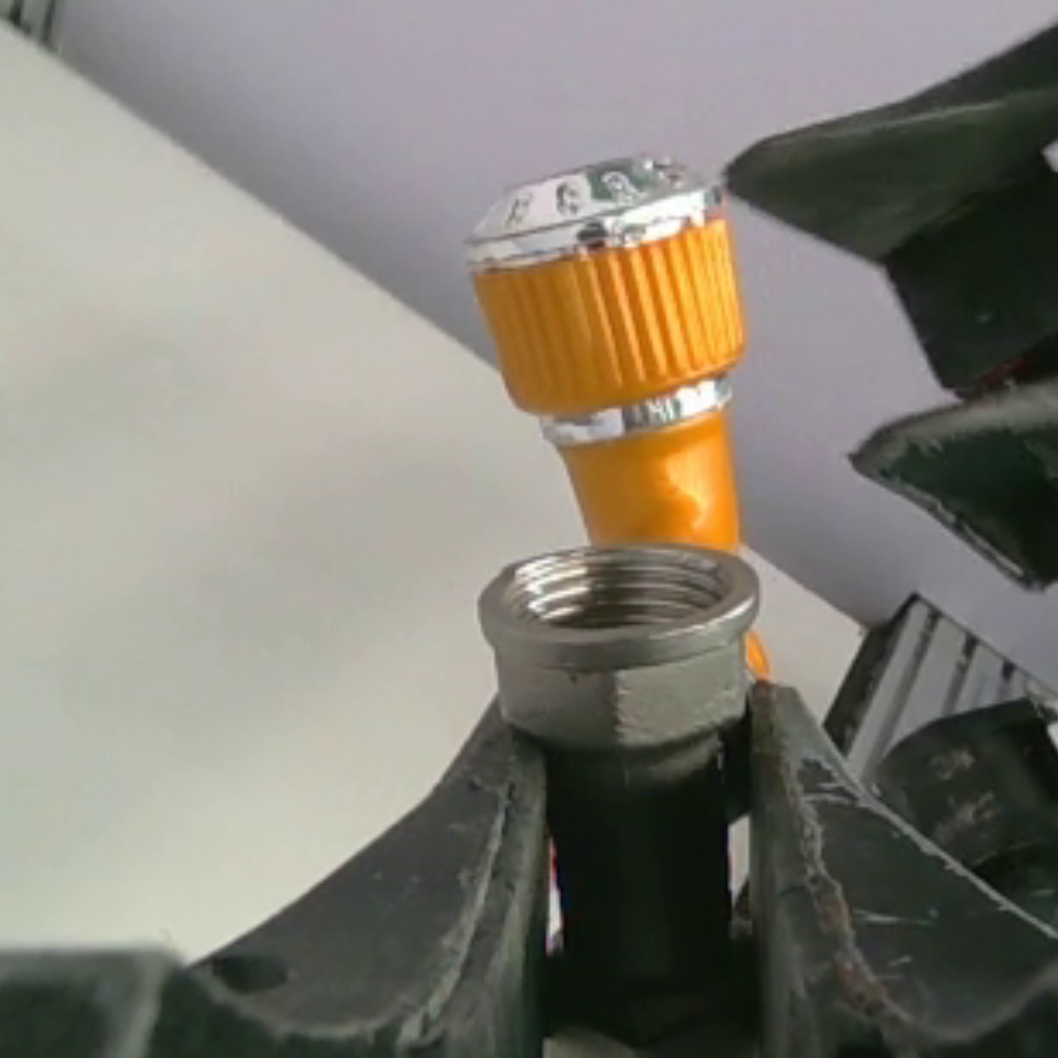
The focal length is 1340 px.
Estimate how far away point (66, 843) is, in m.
0.479
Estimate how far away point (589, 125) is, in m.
0.814
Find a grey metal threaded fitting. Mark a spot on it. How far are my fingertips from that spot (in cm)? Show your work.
Where the fingertips would meet: at (656, 719), depth ≈ 14.9 cm
Grey metal threaded fitting: at (623, 647), depth ≈ 11.6 cm
Ahead = object depth - fingertip depth = 11.6 - 14.9 = -3.3 cm
Right of the fingertips ≈ -0.2 cm
Down from the fingertips ≈ -1.0 cm
Total distance = √(ahead² + right² + down²) = √((-3.3)² + (-0.2)² + (-1.0)²) = 3.5 cm
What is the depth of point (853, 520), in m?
0.868
